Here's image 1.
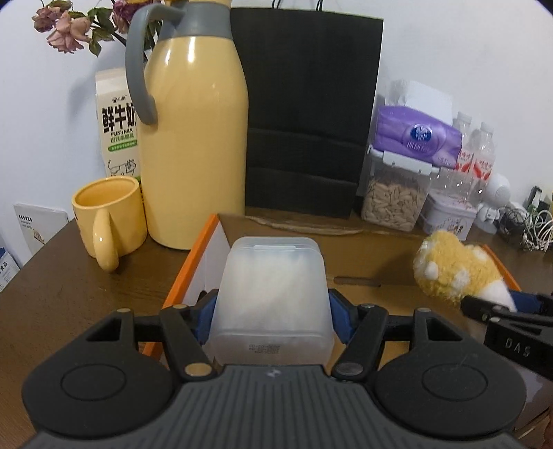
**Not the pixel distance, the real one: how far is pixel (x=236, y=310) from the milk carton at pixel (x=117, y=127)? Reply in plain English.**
Estimated: 35.6 cm.

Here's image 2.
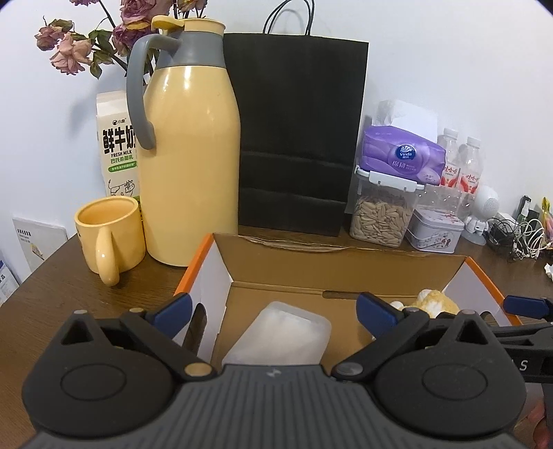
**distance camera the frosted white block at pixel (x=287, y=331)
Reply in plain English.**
It's about 19.5 cm away.

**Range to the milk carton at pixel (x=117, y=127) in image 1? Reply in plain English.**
Looks like 31.8 cm.

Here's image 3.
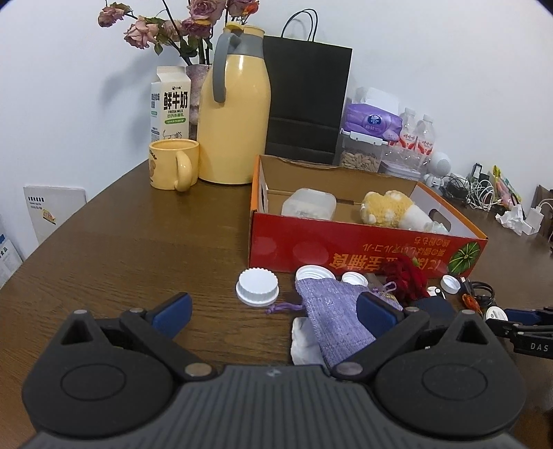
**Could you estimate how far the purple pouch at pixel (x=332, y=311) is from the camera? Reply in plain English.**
Maybe 19.4 cm.

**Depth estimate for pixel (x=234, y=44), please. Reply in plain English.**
It's about 37.0 cm away.

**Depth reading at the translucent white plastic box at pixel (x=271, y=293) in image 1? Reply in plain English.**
12.5 cm.

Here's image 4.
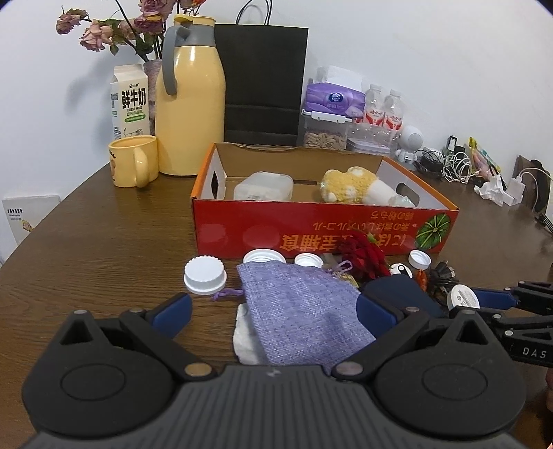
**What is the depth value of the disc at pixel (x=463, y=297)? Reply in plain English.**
About 19.3 cm.

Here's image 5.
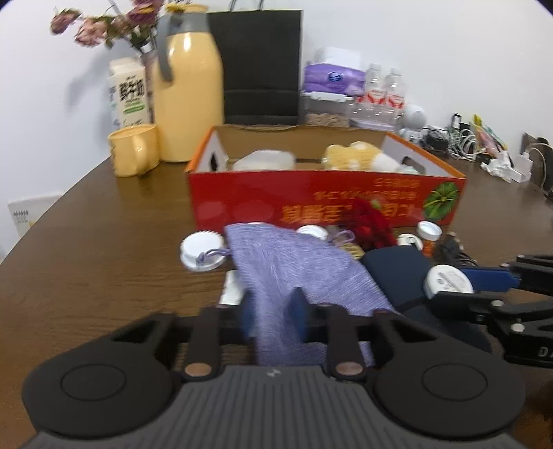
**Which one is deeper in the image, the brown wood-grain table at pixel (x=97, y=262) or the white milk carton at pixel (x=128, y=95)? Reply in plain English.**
The white milk carton is the farther one.

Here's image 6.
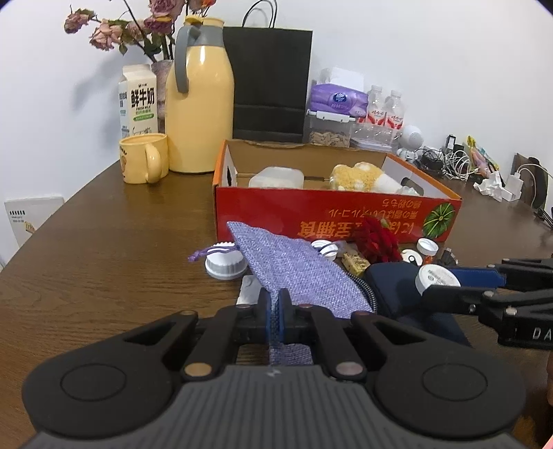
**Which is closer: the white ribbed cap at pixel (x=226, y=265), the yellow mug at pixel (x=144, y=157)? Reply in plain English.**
The white ribbed cap sits closer.

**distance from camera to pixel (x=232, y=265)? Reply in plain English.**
Maybe 23.1 cm.

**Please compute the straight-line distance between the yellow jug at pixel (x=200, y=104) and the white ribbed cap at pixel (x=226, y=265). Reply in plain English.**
Approximately 32.8 cm.

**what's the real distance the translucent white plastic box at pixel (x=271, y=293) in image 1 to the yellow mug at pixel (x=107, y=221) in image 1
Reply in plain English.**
About 21.0 cm.

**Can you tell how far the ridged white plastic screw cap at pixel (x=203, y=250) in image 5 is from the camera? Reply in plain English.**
Depth: 21.8 cm.

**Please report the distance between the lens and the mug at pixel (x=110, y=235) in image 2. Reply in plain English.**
Somewhere near 25.7 cm.

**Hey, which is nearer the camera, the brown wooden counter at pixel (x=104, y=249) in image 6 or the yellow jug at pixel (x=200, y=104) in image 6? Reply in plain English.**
The closer one is the brown wooden counter.

